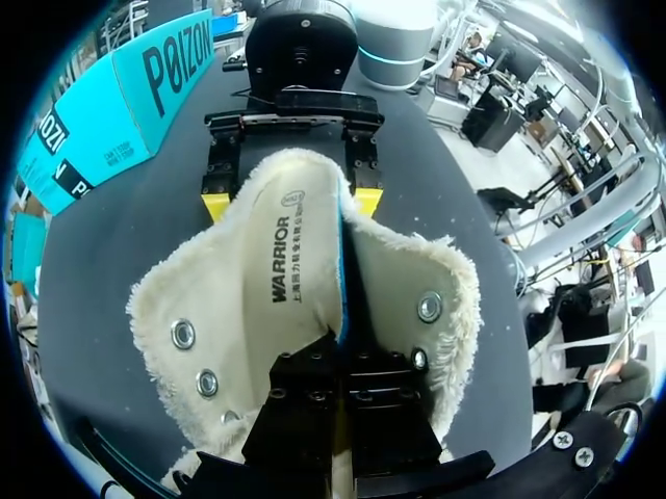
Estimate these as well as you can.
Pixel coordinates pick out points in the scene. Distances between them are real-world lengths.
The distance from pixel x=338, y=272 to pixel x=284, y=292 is 0.030m.
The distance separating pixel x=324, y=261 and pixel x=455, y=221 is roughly 0.155m.
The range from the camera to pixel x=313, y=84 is 0.123m.
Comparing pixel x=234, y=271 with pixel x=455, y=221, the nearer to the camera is pixel x=234, y=271.
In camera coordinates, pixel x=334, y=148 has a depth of 0.207m.
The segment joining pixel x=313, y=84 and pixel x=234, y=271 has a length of 0.139m.
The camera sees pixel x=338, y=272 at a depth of 0.111m.
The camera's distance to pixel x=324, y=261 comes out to 0.113m.
